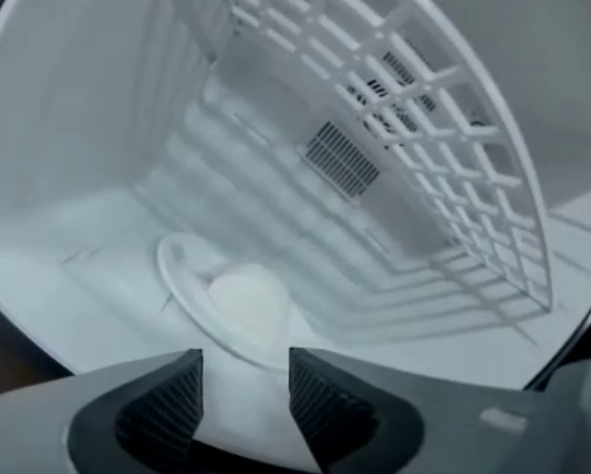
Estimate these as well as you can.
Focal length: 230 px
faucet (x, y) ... Not in frame.
plate position in the image ... (190, 279)
measured distance pixel (278, 224) to pixel (181, 53) ... 20.6 cm.
measured distance pixel (409, 292) to pixel (202, 224) ... 28.7 cm.
